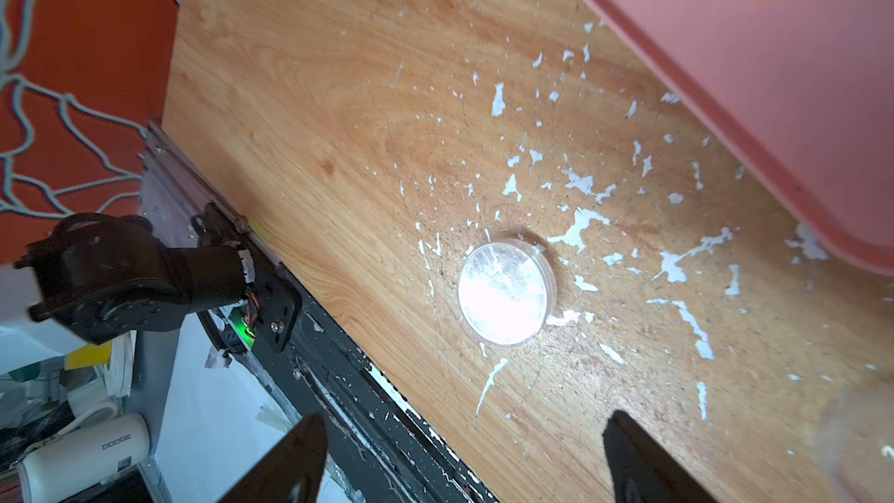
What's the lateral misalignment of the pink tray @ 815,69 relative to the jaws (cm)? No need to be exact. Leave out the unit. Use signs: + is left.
-15
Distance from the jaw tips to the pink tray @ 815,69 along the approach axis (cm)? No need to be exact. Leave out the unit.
10
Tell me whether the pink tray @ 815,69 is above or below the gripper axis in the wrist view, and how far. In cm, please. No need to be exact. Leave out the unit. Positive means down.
-8
